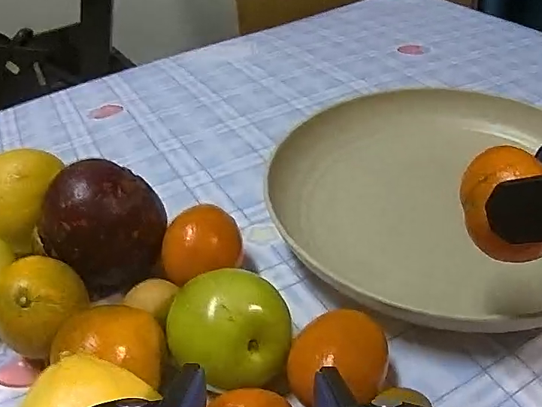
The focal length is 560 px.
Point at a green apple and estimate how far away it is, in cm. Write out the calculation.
Pixel: (227, 322)
Edge pixels: (167, 335), (291, 322)
Apparent size = √((291 − 167)² + (335 − 322)²) = 125 px
True size ≈ 4.3 cm
Distance = focal length × true size ÷ apparent size = 560 × 4.3 ÷ 125 = 19.3 cm
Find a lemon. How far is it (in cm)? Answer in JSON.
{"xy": [77, 383], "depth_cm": 14.7}
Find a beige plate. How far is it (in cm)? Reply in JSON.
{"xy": [361, 183], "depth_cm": 29.8}
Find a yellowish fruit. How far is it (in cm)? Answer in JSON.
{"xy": [39, 292], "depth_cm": 20.7}
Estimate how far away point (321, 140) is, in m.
0.317
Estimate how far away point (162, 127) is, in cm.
38.9
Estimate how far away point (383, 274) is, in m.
0.246
